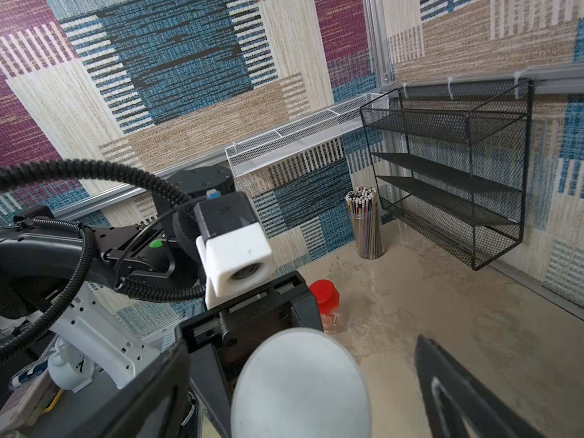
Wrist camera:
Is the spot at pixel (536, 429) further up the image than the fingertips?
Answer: No.
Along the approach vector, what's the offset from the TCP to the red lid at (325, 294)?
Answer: Approximately 0.341 metres.
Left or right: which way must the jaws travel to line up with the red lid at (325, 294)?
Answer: Right.
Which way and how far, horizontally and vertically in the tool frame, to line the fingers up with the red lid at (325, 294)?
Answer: 0.043 metres to the right, 0.288 metres down.
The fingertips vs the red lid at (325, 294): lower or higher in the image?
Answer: Lower.
